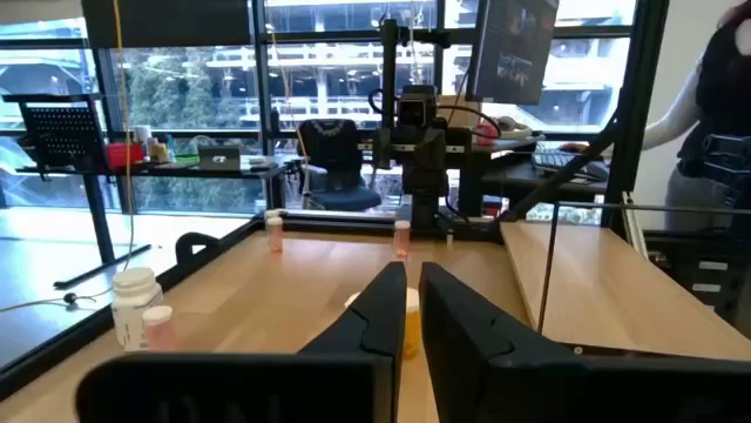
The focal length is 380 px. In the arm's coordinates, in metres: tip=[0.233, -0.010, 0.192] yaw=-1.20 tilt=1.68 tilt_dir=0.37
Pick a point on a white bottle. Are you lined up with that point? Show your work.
White bottle: pixel (136, 288)
Going straight down, the gripper lands: below the image
Gap right in the image ≈ -0.264 m
Gap up in the image ≈ 0.269 m
Image right, in the arm's axes = (cos(yaw), sin(yaw)) = (cos(-1.20), sin(-1.20)) = (0.362, -0.932)
Image up, in the arm's axes = (-sin(yaw), cos(yaw)) = (0.932, 0.362)
Move = gap right × image right + gap up × image up = -0.264 × (0.362, -0.932) + 0.269 × (0.932, 0.362) = (0.155, 0.343) m
New position = tip + move = (0.233, -0.010) + (0.155, 0.343) = (0.388, 0.333) m
Length of the move = √(0.155² + 0.343²) = 0.376 m
Lined up (within 0.02 m)? 0.376 ≥ 0.02, so no
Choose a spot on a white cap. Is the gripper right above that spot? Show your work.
White cap: pixel (157, 315)
Going straight down, the gripper lands: below the image
Gap right in the image ≈ -0.225 m
Gap up in the image ≈ 0.238 m
Image right, in the arm's axes = (cos(yaw), sin(yaw)) = (cos(-1.20), sin(-1.20)) = (0.362, -0.932)
Image up, in the arm's axes = (-sin(yaw), cos(yaw)) = (0.932, 0.362)
Move = gap right × image right + gap up × image up = -0.225 × (0.362, -0.932) + 0.238 × (0.932, 0.362) = (0.140, 0.296) m
New position = tip + move = (0.233, -0.010) + (0.140, 0.296) = (0.373, 0.286) m
Length of the move = √(0.140² + 0.296²) = 0.327 m
Lined up (within 0.02 m)? 0.327 ≥ 0.02, so no
